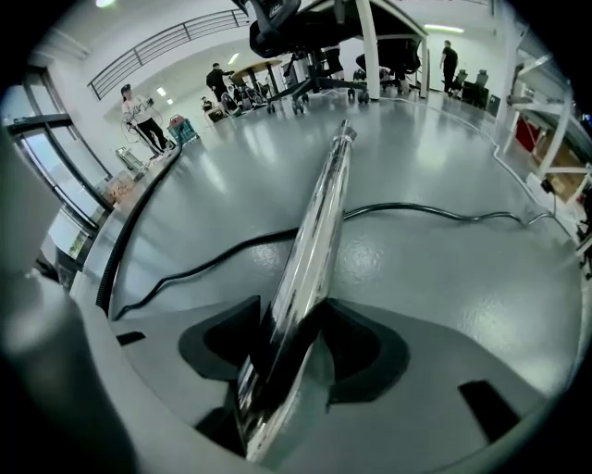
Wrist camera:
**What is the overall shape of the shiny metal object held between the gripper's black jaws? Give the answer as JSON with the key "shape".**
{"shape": "long cylinder"}

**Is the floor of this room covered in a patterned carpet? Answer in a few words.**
No, it's smooth and plain.

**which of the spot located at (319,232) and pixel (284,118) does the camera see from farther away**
pixel (284,118)

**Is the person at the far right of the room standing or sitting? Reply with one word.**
Standing

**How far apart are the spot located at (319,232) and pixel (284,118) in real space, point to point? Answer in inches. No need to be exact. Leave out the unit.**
29

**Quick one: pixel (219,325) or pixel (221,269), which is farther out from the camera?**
pixel (221,269)

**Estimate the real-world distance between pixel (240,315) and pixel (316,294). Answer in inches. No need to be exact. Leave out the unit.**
2

